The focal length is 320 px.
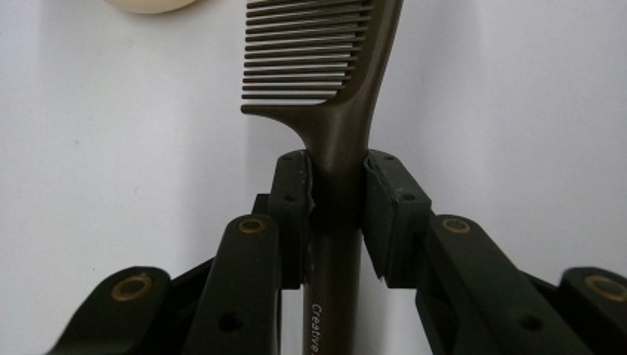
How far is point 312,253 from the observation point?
10.0 cm

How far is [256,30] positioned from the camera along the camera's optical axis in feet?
0.343

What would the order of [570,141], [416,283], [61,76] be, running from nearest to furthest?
1. [416,283]
2. [570,141]
3. [61,76]

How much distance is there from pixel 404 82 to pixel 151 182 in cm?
13.7

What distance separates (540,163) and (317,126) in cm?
10.0

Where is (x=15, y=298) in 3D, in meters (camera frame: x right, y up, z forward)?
(-0.168, -0.068, 0.180)

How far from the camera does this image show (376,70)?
94 mm

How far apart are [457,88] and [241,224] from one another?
0.383 feet

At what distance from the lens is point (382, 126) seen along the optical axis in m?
0.147

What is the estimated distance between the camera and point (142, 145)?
172mm

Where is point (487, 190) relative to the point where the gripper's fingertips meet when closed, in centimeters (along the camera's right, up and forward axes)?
(6.4, -0.3, 2.4)

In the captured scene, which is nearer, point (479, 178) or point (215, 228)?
point (479, 178)

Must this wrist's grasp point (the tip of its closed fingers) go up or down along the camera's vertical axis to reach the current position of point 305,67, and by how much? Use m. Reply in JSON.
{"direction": "up", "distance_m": 0.036}

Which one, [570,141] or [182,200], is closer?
[570,141]

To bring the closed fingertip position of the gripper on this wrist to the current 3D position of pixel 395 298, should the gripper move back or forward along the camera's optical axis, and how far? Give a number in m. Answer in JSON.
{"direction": "forward", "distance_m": 0.028}

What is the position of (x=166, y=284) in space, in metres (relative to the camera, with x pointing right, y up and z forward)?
(-0.028, -0.020, 0.060)

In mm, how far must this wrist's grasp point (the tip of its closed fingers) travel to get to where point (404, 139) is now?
49

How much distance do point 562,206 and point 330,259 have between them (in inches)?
4.01

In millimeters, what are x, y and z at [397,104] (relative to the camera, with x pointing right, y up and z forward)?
(38, 34, 147)

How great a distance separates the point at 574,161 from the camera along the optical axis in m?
0.130

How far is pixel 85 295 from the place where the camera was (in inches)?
6.75

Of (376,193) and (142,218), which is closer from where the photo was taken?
(376,193)

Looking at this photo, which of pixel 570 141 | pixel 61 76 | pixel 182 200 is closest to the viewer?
pixel 570 141

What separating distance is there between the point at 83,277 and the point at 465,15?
0.233m

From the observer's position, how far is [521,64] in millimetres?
137

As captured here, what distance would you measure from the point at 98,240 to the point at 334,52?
161 mm

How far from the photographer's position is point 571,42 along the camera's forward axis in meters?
0.134
